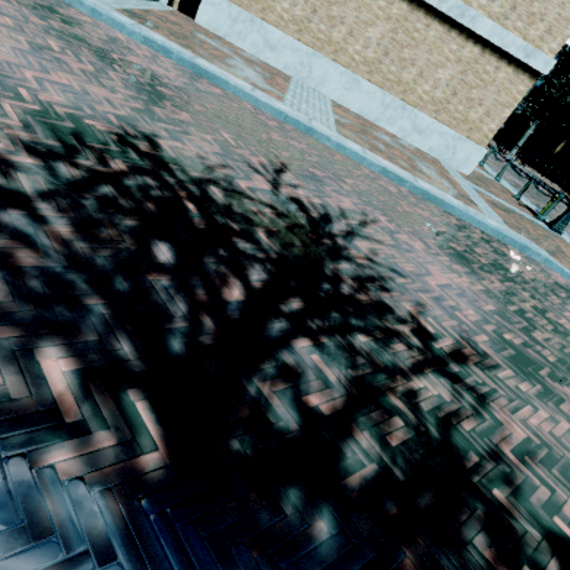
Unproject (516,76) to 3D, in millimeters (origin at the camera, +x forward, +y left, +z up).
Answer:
(14088, -6363, 5767)

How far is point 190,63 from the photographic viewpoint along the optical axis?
28.2ft

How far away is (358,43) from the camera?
13.8 m

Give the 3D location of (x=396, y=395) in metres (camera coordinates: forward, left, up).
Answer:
(3.35, -0.77, -0.79)

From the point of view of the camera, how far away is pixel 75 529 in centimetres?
156

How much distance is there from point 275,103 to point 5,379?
8.47 metres

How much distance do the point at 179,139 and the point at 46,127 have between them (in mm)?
1692

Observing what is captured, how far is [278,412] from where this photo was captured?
2.59 metres

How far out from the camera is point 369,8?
1337 cm

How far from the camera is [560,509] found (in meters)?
3.25

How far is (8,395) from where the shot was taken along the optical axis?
1.83 meters

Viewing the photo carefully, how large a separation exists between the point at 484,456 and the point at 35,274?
10.2 feet

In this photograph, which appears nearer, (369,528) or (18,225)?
(369,528)

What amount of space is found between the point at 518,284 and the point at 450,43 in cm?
895

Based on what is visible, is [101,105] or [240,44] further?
[240,44]

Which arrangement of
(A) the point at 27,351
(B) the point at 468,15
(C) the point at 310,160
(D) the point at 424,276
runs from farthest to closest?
(B) the point at 468,15
(C) the point at 310,160
(D) the point at 424,276
(A) the point at 27,351

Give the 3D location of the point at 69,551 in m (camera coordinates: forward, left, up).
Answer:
(1.49, 0.74, -0.92)

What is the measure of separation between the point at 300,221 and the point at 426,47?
36.2ft

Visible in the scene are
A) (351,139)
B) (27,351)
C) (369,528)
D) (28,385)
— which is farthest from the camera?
(351,139)

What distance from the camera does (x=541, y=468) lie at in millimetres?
3556

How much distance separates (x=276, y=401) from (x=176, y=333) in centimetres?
70

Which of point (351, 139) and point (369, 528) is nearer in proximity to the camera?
point (369, 528)

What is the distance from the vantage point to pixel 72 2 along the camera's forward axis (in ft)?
26.9
